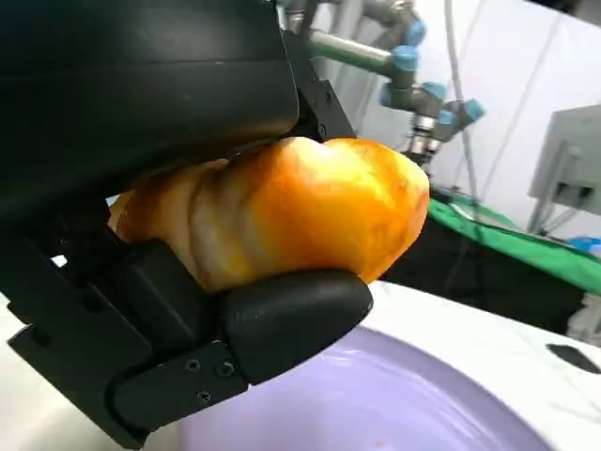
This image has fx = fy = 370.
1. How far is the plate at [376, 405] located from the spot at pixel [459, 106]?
1.24 m
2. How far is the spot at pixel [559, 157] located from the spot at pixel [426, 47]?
0.83 m
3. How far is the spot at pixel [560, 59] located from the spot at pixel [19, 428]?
2.20 m
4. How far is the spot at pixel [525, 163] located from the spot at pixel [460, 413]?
1.87 m
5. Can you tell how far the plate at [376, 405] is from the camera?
0.22 m
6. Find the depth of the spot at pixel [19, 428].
0.15 m
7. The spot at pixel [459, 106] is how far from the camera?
1.24 m
